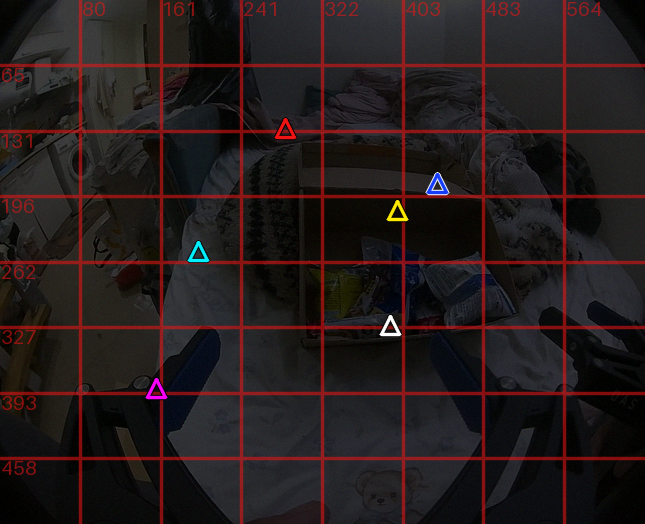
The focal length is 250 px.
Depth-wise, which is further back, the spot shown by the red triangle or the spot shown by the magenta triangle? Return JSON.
{"value": "spot shown by the red triangle"}
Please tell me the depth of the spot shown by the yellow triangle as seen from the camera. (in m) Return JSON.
{"value_m": 0.338}
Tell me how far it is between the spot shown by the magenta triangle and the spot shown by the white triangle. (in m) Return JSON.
{"value_m": 0.245}
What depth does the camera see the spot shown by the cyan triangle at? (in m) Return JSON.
{"value_m": 0.428}
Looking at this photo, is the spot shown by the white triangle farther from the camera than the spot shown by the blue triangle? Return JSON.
{"value": false}
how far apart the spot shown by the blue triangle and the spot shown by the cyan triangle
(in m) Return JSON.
{"value_m": 0.447}
